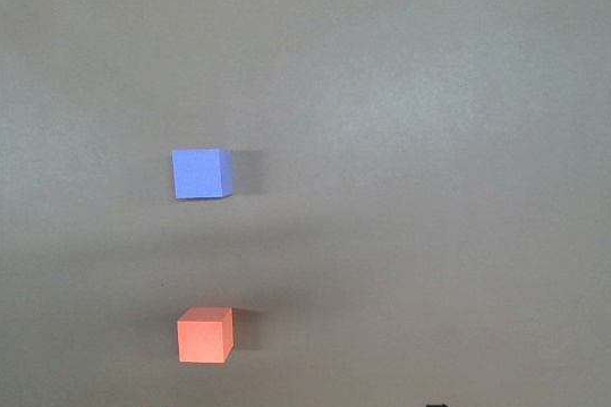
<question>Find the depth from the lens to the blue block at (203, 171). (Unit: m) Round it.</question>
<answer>about 0.55 m</answer>
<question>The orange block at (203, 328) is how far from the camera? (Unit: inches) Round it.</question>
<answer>about 24 in</answer>
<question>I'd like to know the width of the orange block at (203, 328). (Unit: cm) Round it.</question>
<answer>about 7 cm</answer>
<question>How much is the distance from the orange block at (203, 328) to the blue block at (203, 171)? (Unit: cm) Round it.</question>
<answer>about 21 cm</answer>
